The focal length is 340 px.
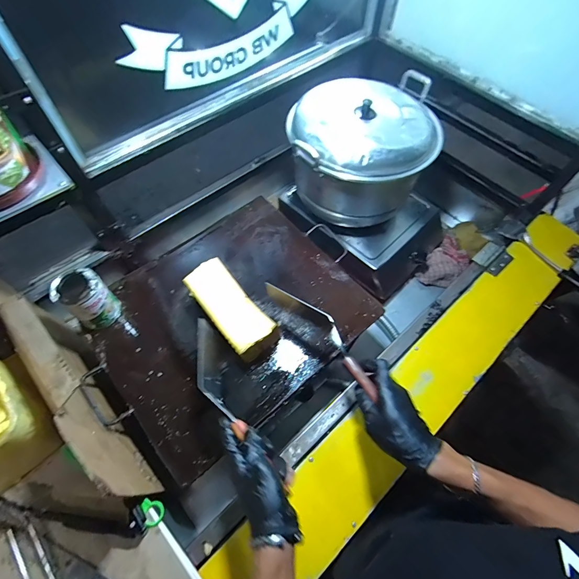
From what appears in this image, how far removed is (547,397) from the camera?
5.179 ft

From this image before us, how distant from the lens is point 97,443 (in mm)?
475

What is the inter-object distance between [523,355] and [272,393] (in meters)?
1.553

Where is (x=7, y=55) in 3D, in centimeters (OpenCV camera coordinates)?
(-36.0, -29.8, 42.7)

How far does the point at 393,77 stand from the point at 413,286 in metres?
0.563

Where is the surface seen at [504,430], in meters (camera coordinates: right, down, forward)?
(0.988, 0.646, 1.541)

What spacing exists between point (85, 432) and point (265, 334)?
0.291 meters

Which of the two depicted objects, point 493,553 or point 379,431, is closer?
point 493,553

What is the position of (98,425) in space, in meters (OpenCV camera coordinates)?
(-0.303, 0.215, 0.531)

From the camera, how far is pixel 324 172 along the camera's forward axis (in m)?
0.651

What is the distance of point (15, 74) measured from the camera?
441mm

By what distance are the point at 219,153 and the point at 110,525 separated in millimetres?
2052

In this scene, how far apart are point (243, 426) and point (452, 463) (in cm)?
26.9

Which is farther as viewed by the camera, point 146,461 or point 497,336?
point 497,336

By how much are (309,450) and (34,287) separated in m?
0.619

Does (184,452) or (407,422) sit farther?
(184,452)

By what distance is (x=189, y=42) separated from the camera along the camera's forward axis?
2.473 ft

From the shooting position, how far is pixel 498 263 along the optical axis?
728mm

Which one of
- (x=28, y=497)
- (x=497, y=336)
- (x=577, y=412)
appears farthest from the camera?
(x=577, y=412)

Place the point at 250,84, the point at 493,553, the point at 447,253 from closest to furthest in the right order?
the point at 493,553 → the point at 250,84 → the point at 447,253

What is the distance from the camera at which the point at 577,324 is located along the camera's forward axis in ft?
5.296

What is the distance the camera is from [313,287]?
700 millimetres

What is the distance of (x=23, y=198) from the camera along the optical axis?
0.442 metres
